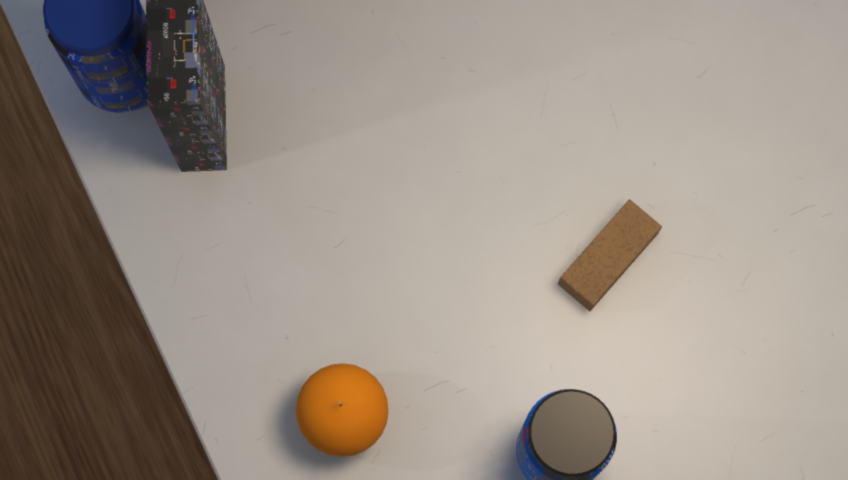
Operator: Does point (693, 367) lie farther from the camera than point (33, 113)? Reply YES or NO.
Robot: NO
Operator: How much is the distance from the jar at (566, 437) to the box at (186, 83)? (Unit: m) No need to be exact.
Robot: 0.4 m
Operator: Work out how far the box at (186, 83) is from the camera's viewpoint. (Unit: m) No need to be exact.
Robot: 1.3 m
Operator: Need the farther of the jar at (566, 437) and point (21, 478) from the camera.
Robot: point (21, 478)
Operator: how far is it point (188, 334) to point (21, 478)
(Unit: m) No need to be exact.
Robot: 0.7 m
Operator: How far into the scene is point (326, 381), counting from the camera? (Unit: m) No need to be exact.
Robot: 1.4 m
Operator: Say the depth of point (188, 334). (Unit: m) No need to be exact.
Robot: 1.4 m
